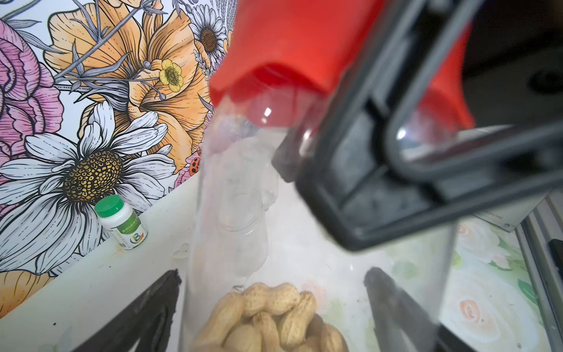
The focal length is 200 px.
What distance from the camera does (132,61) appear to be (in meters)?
0.390

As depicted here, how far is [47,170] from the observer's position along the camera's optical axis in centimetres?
32.9

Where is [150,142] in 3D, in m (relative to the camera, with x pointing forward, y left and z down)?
(0.459, 0.291, -0.061)

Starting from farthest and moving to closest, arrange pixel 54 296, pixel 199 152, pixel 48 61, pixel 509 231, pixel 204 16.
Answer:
pixel 199 152 → pixel 204 16 → pixel 509 231 → pixel 54 296 → pixel 48 61

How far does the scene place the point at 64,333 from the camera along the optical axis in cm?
29.8

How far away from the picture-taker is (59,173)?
0.342 m

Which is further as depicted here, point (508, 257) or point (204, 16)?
point (204, 16)

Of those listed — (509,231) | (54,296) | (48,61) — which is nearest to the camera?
(48,61)

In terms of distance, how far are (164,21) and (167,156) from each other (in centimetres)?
27.9

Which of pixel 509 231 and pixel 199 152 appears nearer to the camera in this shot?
pixel 509 231

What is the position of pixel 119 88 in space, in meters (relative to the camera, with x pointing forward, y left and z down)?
(0.382, 0.303, -0.148)

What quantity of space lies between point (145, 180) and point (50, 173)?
6.19 inches

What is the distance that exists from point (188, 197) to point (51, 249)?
0.812ft

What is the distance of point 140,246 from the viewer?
404 millimetres

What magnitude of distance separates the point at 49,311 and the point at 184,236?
8.54 inches

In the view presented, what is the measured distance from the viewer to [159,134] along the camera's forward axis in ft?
1.545

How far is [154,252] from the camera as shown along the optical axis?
393mm

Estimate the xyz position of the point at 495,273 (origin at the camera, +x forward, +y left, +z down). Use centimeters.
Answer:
(32.5, -36.2, 16.0)

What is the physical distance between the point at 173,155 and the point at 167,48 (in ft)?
0.764

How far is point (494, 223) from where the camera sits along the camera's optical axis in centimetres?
39.4

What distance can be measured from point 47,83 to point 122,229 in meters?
0.247

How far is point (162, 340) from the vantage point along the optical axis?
8.1cm

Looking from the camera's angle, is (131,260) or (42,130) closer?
(42,130)
